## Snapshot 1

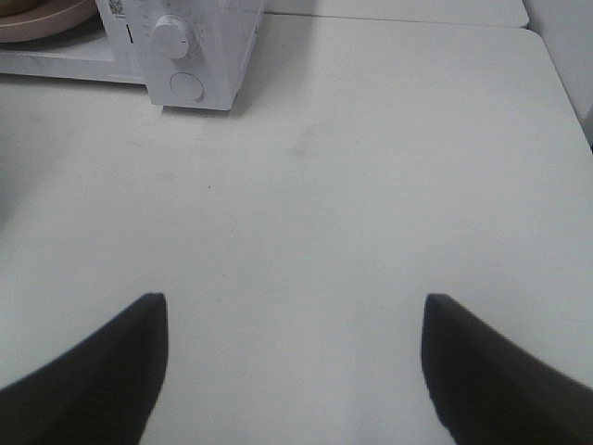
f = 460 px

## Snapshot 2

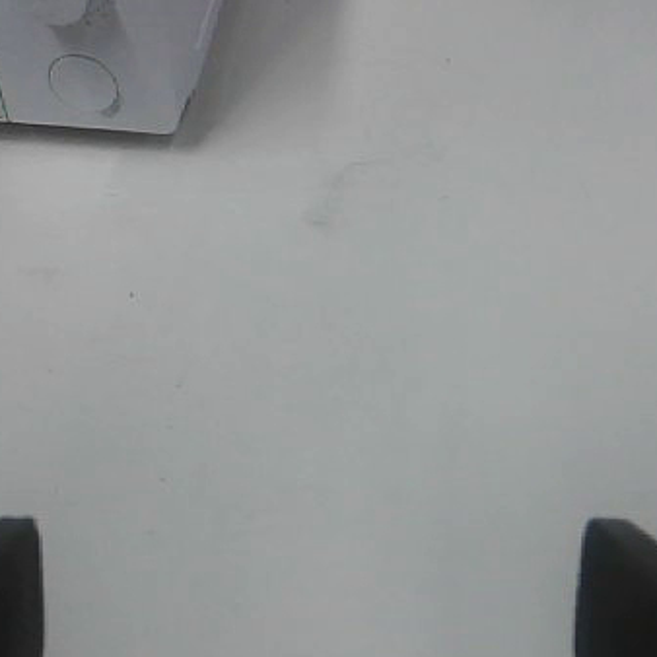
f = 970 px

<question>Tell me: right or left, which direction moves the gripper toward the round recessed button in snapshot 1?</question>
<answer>left</answer>
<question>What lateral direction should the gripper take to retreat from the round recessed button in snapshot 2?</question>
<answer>right</answer>
